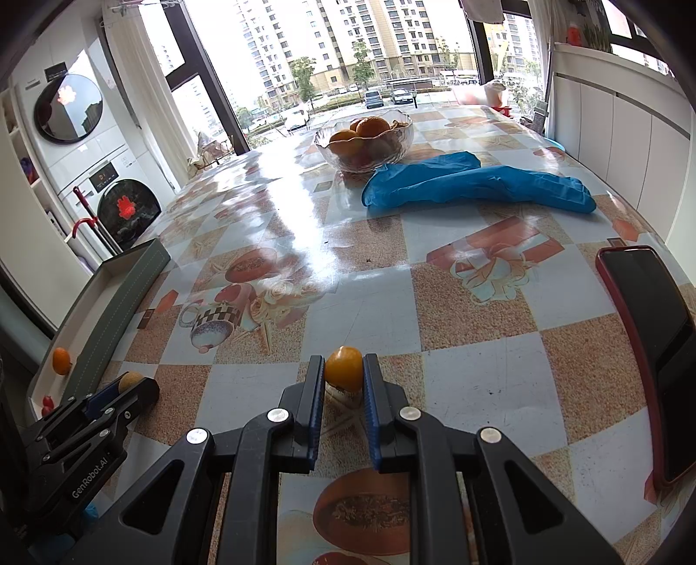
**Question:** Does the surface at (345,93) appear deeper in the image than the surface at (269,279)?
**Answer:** yes

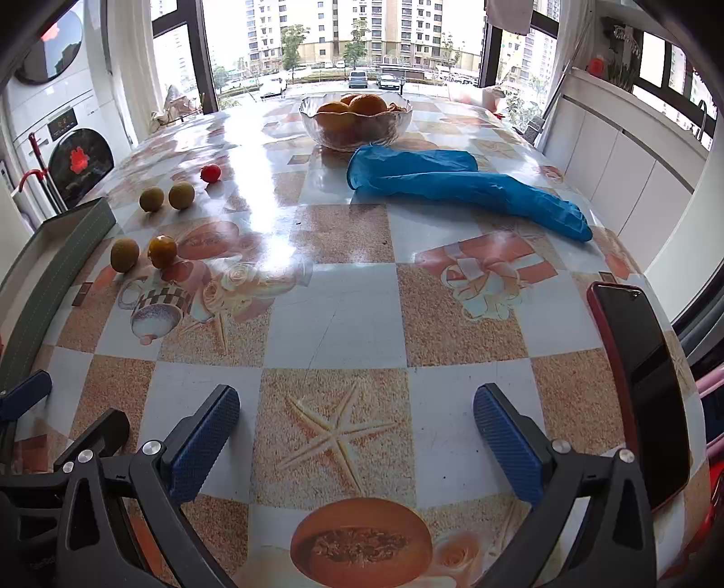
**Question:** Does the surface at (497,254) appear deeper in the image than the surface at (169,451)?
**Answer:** yes

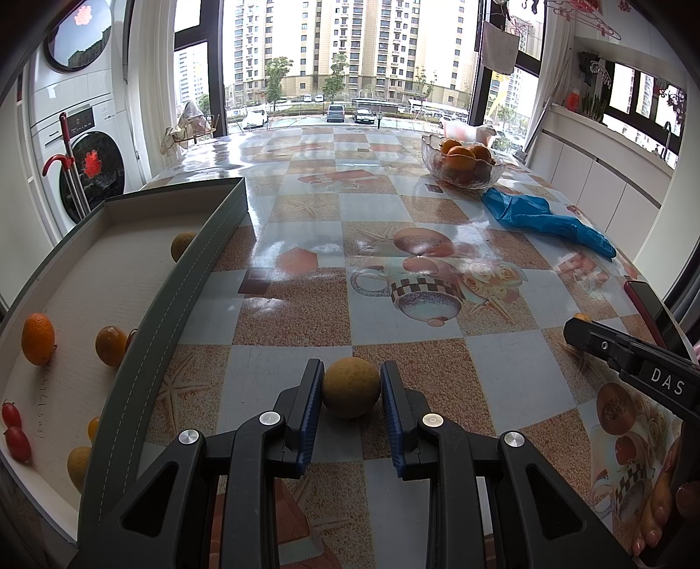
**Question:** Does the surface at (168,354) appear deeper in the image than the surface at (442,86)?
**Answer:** no

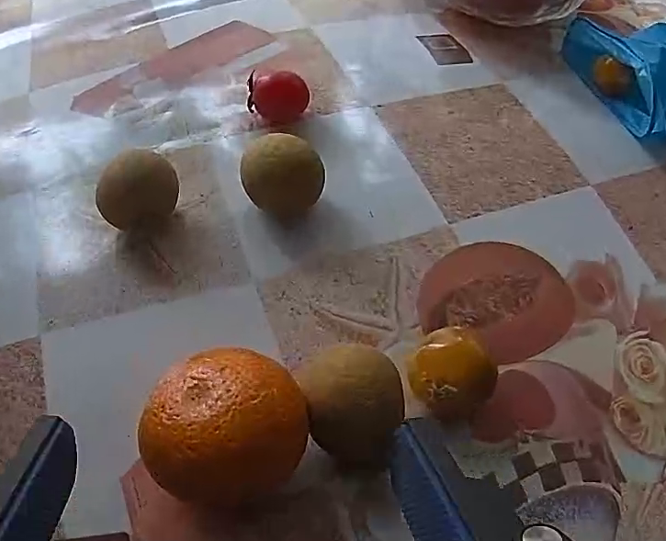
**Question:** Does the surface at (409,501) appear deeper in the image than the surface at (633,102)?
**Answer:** no

